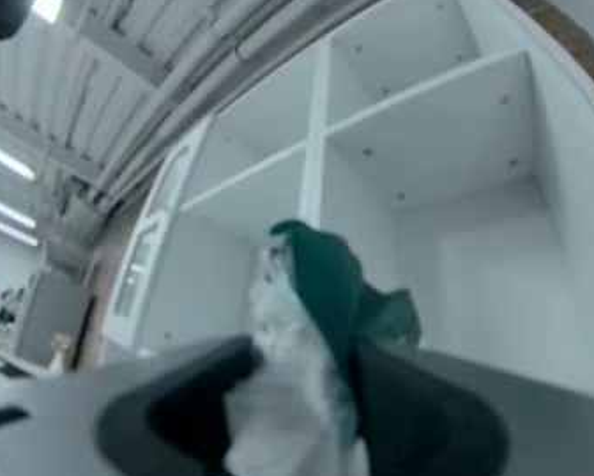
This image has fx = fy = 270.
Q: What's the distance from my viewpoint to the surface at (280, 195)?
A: That's 18.5 inches.
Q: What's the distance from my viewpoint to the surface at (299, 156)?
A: That's 14.7 inches.
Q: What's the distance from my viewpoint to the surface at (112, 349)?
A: That's 24.6 inches.
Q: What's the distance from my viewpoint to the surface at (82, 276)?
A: That's 126.1 inches.
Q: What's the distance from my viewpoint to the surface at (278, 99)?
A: That's 24.4 inches.
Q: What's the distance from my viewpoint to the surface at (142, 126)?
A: That's 60.7 inches.
